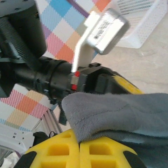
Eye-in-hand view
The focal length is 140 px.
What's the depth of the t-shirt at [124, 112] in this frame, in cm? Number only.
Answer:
9.2
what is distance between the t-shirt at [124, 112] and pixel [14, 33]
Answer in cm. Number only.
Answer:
12.8
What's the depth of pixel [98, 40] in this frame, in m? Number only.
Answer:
0.146
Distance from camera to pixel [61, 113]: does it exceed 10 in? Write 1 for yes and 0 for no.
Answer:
0
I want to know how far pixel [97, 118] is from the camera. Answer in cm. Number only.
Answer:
7.9
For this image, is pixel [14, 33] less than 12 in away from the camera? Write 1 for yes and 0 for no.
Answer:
1
